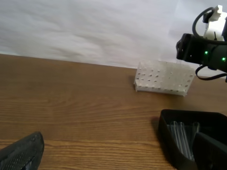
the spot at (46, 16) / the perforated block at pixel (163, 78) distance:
0.455 meters
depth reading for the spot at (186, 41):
0.365 meters
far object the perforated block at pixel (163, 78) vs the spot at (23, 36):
The spot at (23, 36)
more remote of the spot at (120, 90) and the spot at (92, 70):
The spot at (92, 70)
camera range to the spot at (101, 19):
0.555 meters
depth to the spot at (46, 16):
0.535 meters
